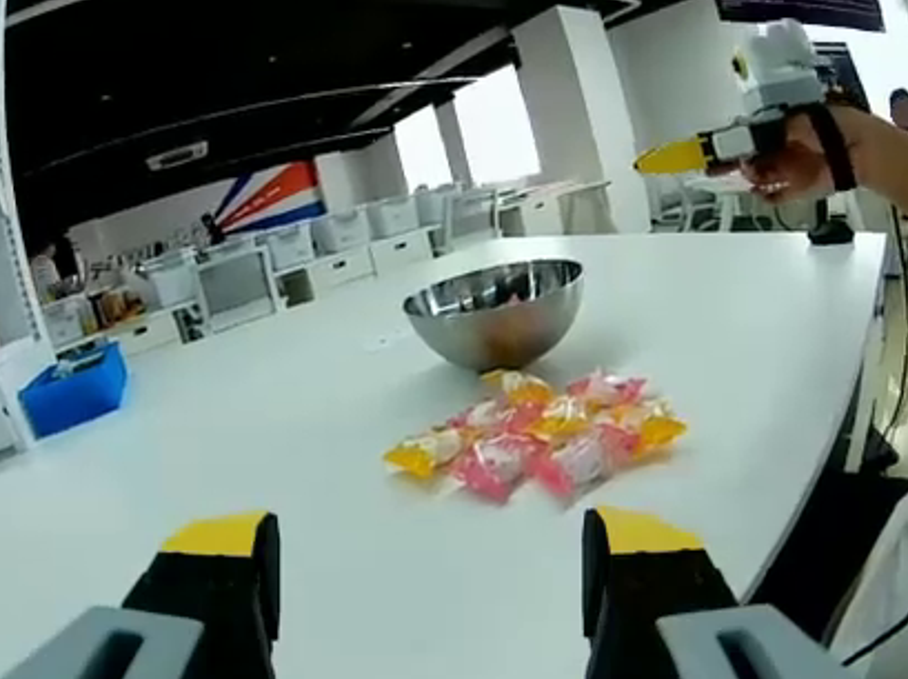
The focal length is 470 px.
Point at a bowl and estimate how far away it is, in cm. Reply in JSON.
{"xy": [502, 316], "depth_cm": 41.2}
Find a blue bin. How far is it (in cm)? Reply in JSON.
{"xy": [72, 400], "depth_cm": 61.9}
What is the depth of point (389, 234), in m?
2.87
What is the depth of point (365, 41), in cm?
415.0
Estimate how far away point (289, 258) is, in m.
2.51
